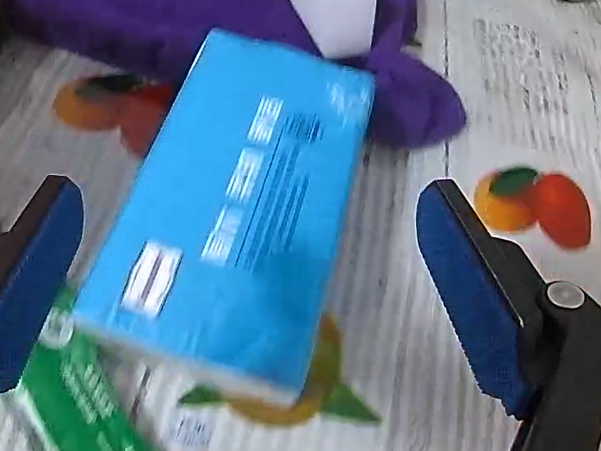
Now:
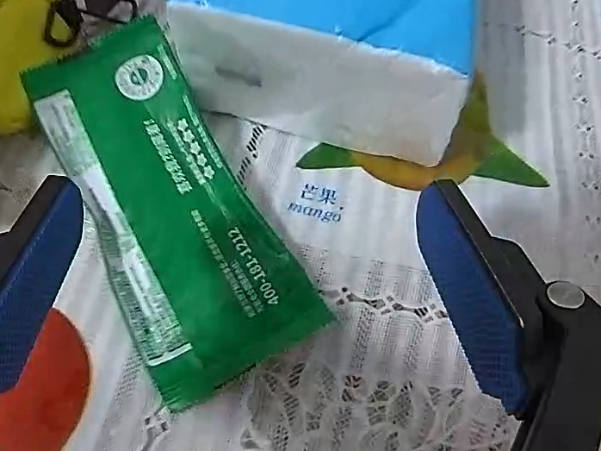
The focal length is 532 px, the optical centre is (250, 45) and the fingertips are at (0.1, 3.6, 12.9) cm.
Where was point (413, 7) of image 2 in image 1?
[260, 337]
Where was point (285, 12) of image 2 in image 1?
[158, 339]
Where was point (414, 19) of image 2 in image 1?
[259, 348]
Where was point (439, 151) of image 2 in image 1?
[293, 396]
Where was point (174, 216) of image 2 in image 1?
[84, 437]
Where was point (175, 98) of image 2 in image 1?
[83, 349]
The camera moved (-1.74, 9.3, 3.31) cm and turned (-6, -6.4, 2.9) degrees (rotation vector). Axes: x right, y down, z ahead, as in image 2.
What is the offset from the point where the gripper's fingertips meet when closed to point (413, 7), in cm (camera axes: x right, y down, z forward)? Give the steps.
In image 1: (260, 337)
Lens distortion: too large to triangulate
Depth: about 13.9 cm
Right of the camera = (x - centre x) * depth / focal length = (413 - 250) * 13.9 / 532 = 4.3 cm
Down from the camera = (y - centre y) * depth / focal length = (7 - 45) * 13.9 / 532 = -1.0 cm
Offset = (right, down, depth) - fingertips = (4.3, -1.0, 13.9) - (0.1, 3.6, 12.9) = (4.2, -4.6, 1.0) cm
Between the fingers? no
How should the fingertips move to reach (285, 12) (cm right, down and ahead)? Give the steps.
In image 1: (158, 339)
Lens distortion: too large to triangulate
Depth: about 14.0 cm
Right of the camera = (x - centre x) * depth / focal length = (285 - 250) * 14.0 / 532 = 0.9 cm
Down from the camera = (y - centre y) * depth / focal length = (12 - 45) * 14.0 / 532 = -0.9 cm
Offset = (right, down, depth) - fingertips = (0.9, -0.9, 14.0) - (0.1, 3.6, 12.9) = (0.8, -4.5, 1.1) cm
Between the fingers? no
